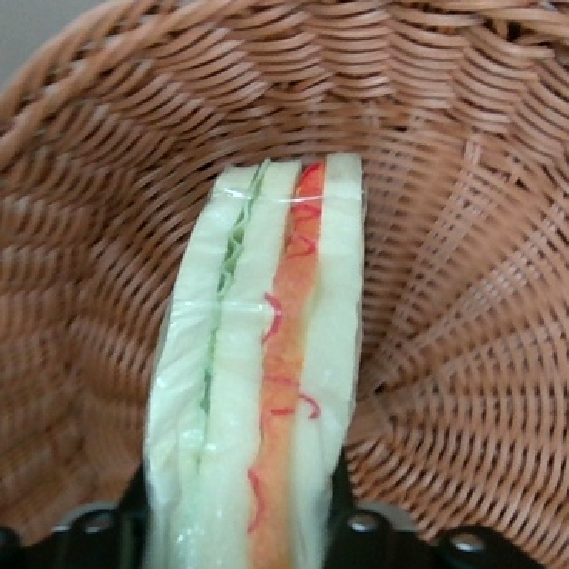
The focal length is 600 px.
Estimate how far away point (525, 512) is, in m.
0.225
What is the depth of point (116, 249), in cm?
22.8
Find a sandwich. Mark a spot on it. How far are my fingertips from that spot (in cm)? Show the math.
Where the fingertips would meet: at (249, 474), depth ≈ 16.3 cm
Sandwich: at (255, 415), depth ≈ 13.8 cm
Ahead = object depth - fingertip depth = 13.8 - 16.3 = -2.5 cm
Right of the fingertips ≈ 0.3 cm
Down from the fingertips ≈ -2.2 cm
Distance = √(ahead² + right² + down²) = √((-2.5)² + 0.3² + (-2.2)²) = 3.3 cm
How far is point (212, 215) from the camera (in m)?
0.172
